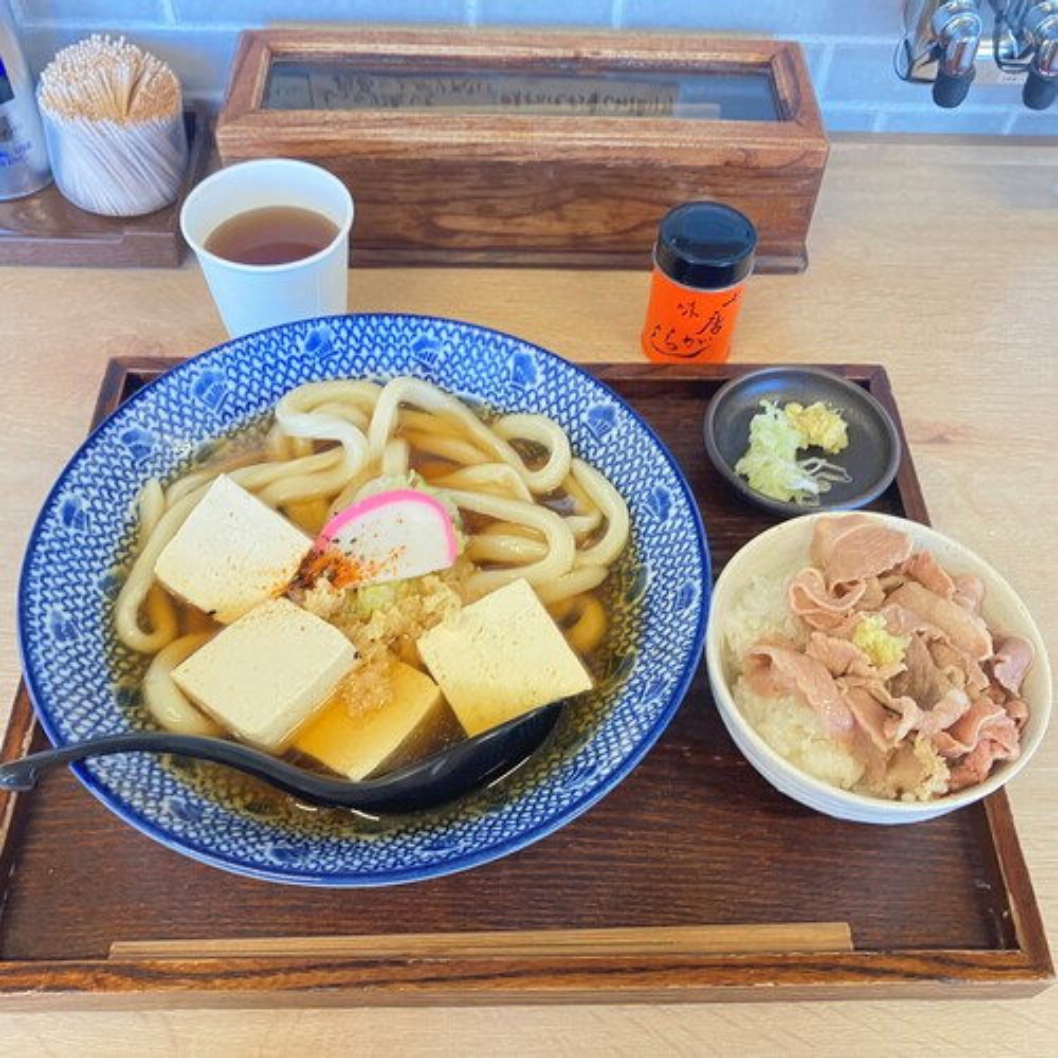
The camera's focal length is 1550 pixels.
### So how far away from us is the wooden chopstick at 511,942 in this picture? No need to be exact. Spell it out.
four hundred ninety millimetres

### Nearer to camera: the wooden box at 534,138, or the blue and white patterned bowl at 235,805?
the blue and white patterned bowl

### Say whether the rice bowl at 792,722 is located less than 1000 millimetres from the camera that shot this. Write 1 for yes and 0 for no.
1

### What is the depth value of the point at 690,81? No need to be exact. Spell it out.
six hundred eighty-four millimetres

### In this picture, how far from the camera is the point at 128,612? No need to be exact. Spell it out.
five hundred twenty-two millimetres

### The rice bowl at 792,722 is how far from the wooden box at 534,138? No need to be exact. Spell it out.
two hundred seventy-five millimetres

